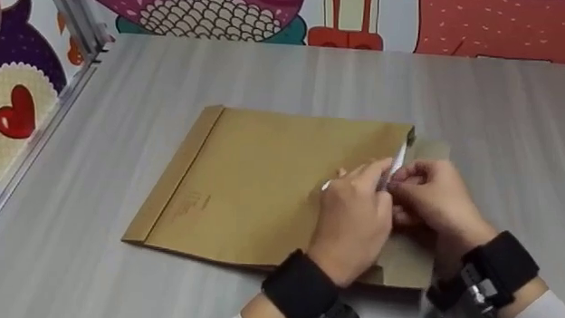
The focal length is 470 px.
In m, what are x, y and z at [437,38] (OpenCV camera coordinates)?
(0.269, -0.207, 0.778)

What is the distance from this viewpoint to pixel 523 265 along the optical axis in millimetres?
469

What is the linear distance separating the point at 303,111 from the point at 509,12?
378 millimetres

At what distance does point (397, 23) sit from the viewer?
77.4cm

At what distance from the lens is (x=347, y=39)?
32.51 inches

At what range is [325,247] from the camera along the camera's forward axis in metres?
0.490

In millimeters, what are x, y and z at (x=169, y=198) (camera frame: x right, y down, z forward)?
(-148, 51, 675)

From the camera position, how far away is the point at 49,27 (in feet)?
2.769

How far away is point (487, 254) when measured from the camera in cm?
47.5

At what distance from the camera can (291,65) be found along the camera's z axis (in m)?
0.825

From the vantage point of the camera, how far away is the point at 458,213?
1.625ft

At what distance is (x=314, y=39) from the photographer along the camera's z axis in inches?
32.99

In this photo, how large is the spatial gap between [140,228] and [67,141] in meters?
0.211

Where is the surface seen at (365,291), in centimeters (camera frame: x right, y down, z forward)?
(10.0, 15.8, 57.8)
